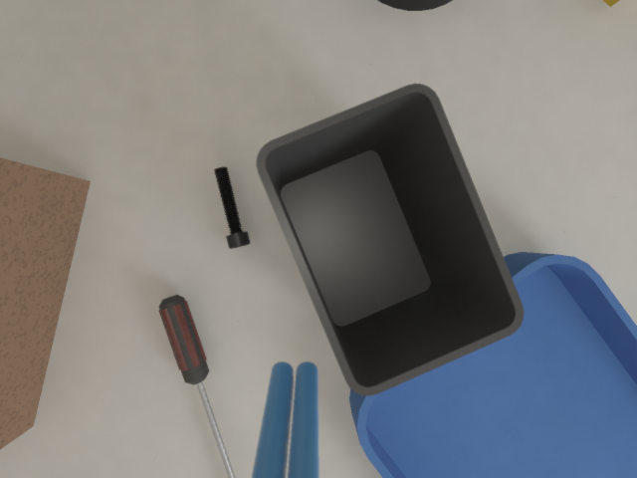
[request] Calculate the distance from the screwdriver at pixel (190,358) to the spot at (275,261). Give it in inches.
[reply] around 2.8 inches
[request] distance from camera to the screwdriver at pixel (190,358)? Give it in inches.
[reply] around 7.5 inches
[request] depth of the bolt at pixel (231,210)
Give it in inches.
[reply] around 7.7 inches
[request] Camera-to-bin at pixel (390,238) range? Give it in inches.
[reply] around 8.1 inches
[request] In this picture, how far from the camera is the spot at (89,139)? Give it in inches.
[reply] around 7.9 inches
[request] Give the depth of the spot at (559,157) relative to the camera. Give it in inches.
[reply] around 8.4 inches
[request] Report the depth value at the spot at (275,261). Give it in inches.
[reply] around 8.1 inches
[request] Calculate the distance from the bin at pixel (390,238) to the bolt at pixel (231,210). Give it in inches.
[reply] around 3.7 inches
